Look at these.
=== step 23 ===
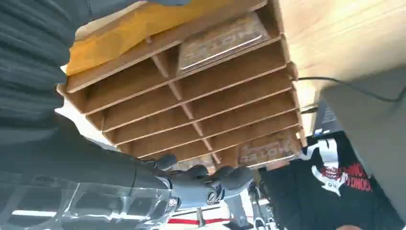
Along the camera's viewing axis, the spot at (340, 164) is 1.066m out.
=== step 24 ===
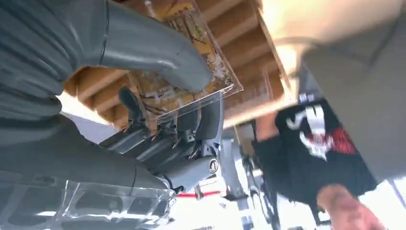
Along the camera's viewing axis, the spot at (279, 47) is 0.414m out.
